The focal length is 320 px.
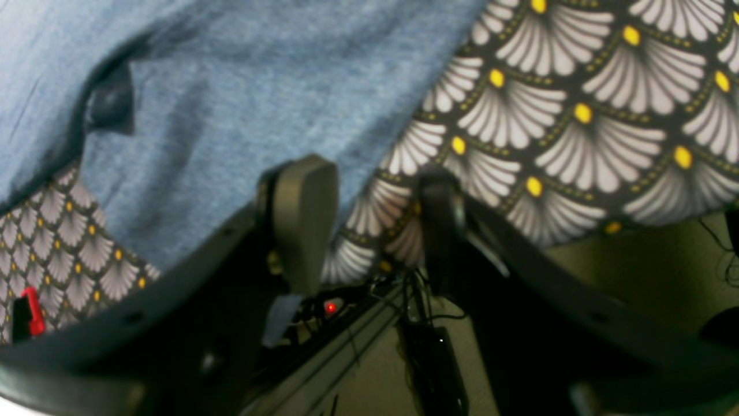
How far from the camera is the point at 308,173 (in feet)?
0.28

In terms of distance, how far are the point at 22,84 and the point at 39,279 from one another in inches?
5.34

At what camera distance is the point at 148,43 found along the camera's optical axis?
6.41 inches

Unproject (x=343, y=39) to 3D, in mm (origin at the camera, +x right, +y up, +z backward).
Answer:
(-11, 69, -128)

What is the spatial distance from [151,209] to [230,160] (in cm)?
5.7

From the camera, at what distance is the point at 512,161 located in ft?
0.35

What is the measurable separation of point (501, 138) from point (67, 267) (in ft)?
0.83

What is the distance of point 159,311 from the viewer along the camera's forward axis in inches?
2.19

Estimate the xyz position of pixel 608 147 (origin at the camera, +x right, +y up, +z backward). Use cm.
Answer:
(7.3, 1.9, -9.6)

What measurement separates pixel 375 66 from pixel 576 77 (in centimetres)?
6.9

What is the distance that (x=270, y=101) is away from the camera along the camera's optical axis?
0.14 m

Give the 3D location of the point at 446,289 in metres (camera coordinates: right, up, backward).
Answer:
(0.023, -0.024, -0.094)

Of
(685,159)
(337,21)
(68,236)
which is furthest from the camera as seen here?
(68,236)

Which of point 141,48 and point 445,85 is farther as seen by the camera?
point 141,48

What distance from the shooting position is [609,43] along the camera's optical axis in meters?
0.10

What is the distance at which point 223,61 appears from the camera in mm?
148

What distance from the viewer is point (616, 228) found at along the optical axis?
98 millimetres

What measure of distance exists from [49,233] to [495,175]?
0.877 ft

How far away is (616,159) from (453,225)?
58mm

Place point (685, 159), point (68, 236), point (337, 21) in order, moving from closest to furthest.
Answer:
1. point (685, 159)
2. point (337, 21)
3. point (68, 236)

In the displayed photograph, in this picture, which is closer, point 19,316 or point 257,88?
point 257,88

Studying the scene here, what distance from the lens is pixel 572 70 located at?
10.0 cm

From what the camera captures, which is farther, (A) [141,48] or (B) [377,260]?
(A) [141,48]
